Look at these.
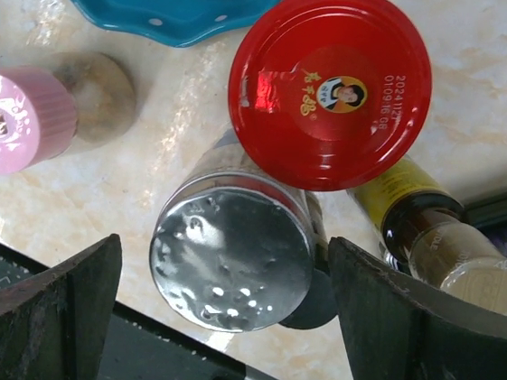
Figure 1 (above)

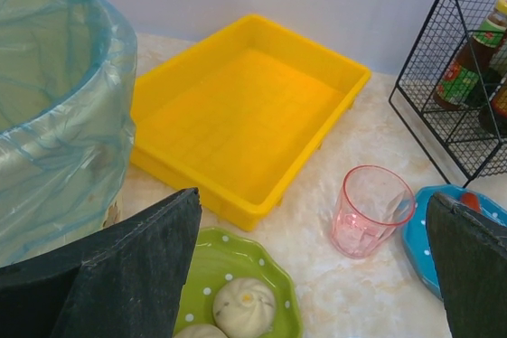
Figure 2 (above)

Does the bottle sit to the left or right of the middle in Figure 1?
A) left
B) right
A

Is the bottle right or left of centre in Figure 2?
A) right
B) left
A

